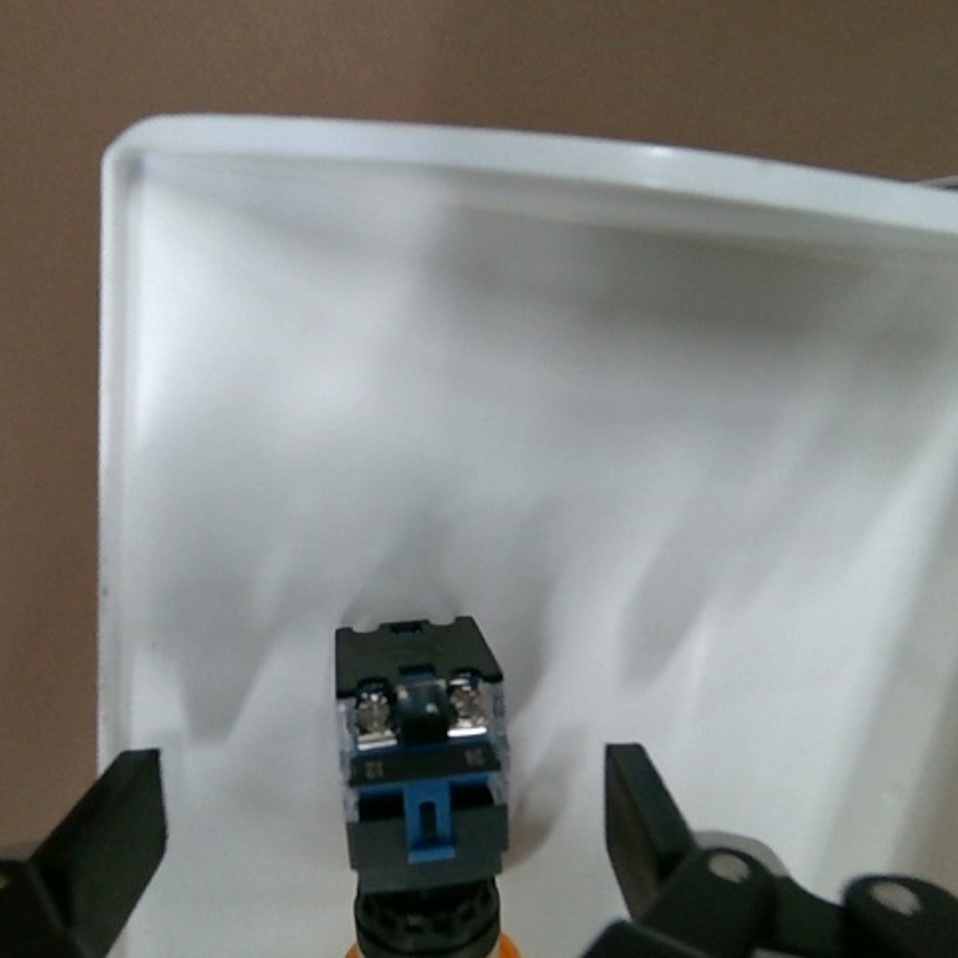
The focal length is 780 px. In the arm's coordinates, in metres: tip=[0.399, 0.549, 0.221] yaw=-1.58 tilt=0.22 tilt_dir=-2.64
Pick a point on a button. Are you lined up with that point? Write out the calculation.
Button: at (420, 771)
Where the gripper would land: (384, 763)
Error right in the image ≈ 0.006 m
Error up in the image ≈ 0.015 m
Image right, in the arm's axes = (cos(yaw), sin(yaw)) = (cos(-1.58), sin(-1.58)) = (-0.009, -1.000)
Image up, in the arm's axes = (-sin(yaw), cos(yaw)) = (1.000, -0.009)
Move = error right * image right + error up * image up = 0.006 * (-0.009, -1.000) + 0.015 * (1.000, -0.009) = (0.015, -0.006) m
Target = tip + move = (0.399, 0.549) + (0.015, -0.006) = (0.414, 0.543) m
Length of the move = sqrt(0.015^2 + (-0.006)^2) = 0.016 m
Lined up (within 0.02 m)? 0.016 < 0.02, so yes
